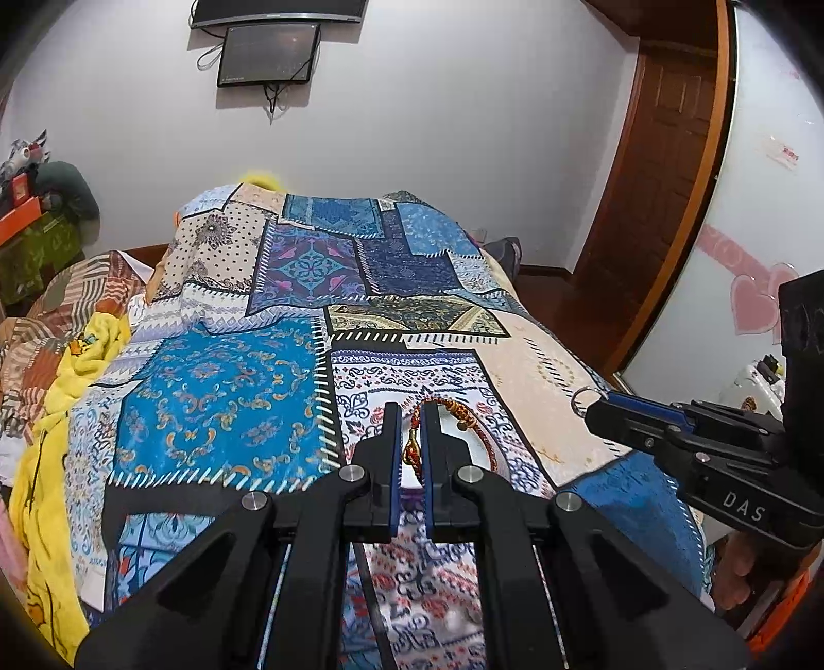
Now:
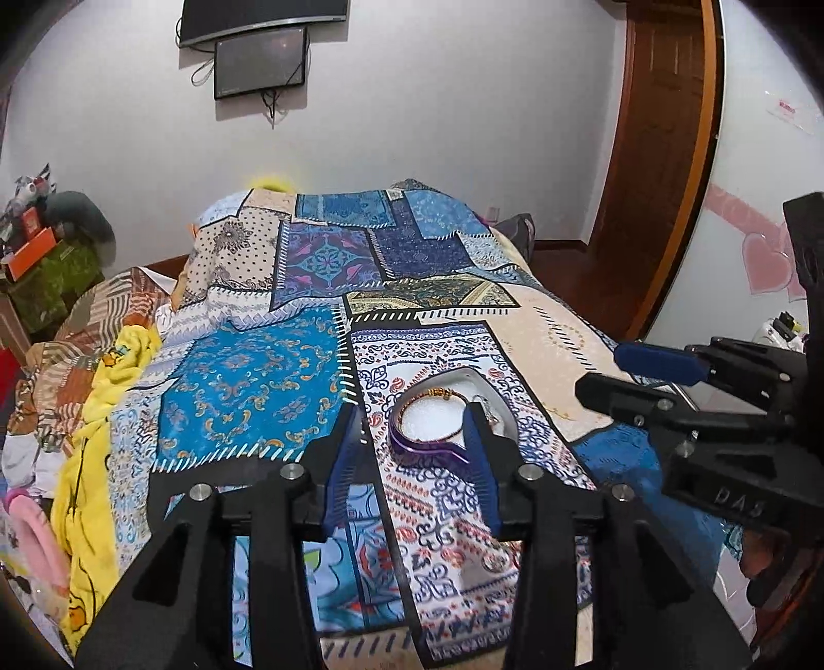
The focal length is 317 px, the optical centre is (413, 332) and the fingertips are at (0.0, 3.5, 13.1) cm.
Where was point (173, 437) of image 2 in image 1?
[132, 448]
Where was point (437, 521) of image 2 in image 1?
[418, 570]
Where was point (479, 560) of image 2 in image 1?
[463, 612]
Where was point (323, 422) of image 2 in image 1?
[295, 451]
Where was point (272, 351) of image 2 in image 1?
[244, 362]
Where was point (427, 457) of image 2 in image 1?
[409, 499]
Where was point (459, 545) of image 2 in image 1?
[441, 595]
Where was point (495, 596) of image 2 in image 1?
[479, 648]
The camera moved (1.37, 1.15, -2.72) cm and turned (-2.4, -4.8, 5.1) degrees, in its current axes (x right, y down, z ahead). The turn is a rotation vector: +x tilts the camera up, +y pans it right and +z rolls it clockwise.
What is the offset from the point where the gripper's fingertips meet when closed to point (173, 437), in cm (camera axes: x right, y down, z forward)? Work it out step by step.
Same point in image 1: (132, 448)
Lens distortion: too large to triangulate
Estimated depth ~ 22.5 cm
Right of the camera ~ -22.8 cm
Down from the camera ~ 10.0 cm
Offset = (right, down, depth) - fingertips = (-22.8, 10.0, 22.5) - (0.0, 3.5, 13.1) = (-22.8, 6.5, 9.4) cm
Would the fingertips close on that exact spot? no
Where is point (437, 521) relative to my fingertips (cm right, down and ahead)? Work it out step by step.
Same point in image 1: (418, 570)
Lens distortion: too large to triangulate
Estimated depth ~ 19.6 cm
Right of the camera ~ 1.7 cm
Down from the camera ~ 13.5 cm
Offset = (right, down, depth) - fingertips = (1.7, 13.5, 19.6) - (0.0, 3.5, 13.1) = (1.7, 10.0, 6.5) cm
Would the fingertips close on that exact spot? no
